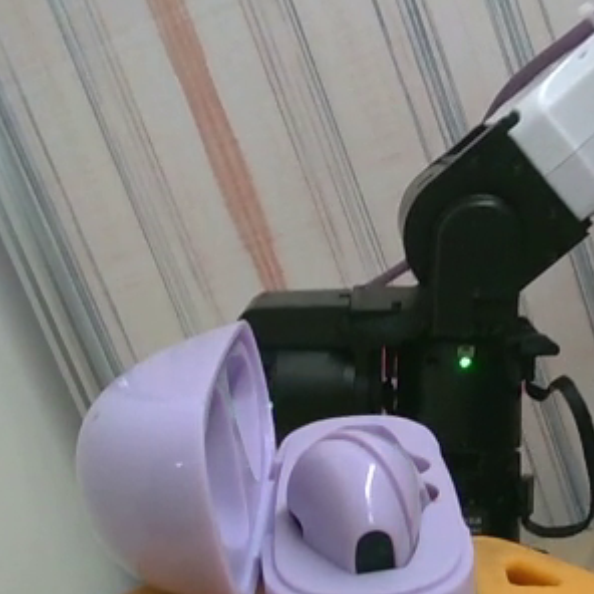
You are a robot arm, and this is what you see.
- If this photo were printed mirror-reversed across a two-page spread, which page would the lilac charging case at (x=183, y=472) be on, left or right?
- right
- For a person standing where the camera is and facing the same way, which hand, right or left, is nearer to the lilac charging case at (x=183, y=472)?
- left
